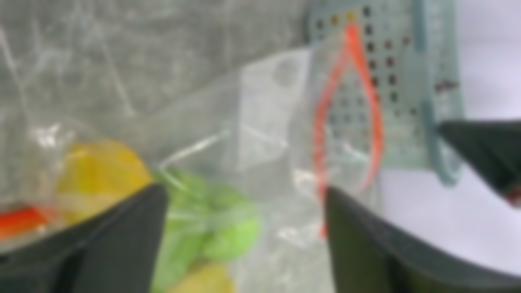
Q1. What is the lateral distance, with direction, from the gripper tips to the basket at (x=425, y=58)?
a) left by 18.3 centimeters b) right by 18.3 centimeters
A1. b)

